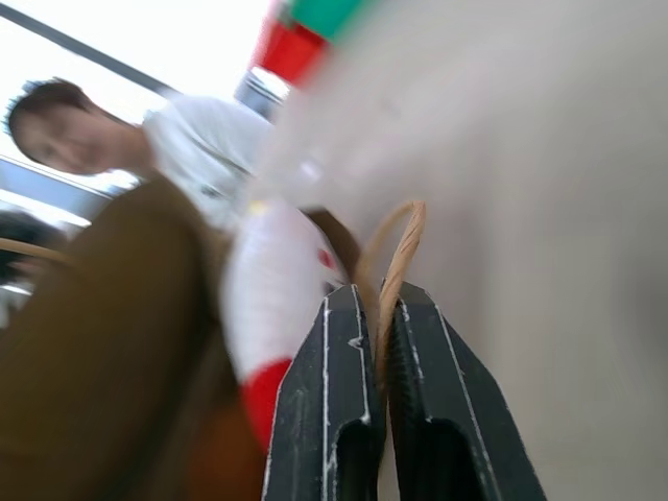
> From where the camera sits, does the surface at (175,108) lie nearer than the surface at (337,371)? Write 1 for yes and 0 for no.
0
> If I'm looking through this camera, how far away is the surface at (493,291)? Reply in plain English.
It's roughly 14.8 centimetres from the lens.
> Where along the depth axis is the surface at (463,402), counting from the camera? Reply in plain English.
I'd say 6.0 centimetres.
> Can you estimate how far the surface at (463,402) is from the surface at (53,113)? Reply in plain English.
Around 106.5 centimetres.
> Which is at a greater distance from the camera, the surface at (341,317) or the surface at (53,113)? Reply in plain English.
The surface at (53,113) is the more distant one.
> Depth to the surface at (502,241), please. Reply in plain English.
15.2 centimetres.
